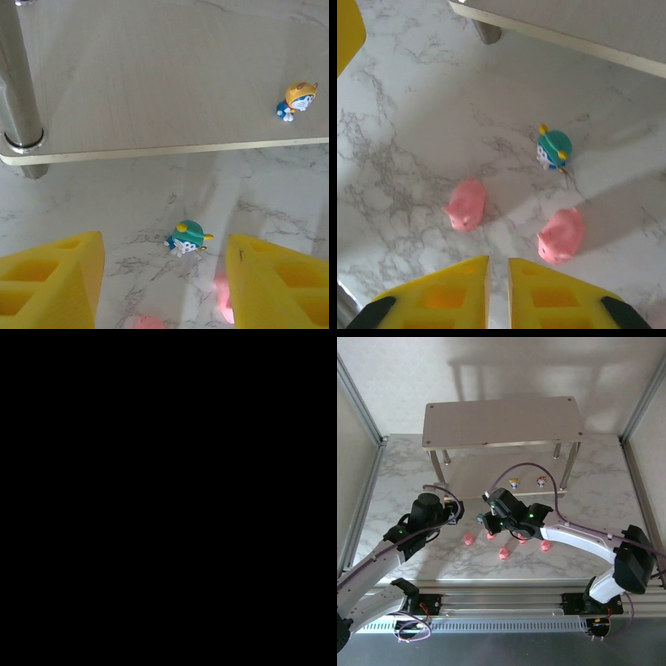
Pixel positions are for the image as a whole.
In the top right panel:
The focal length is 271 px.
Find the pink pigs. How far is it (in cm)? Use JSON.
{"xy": [465, 204], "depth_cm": 23.7}
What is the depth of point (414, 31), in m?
0.334
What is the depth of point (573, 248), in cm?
20.9
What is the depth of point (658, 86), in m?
0.239
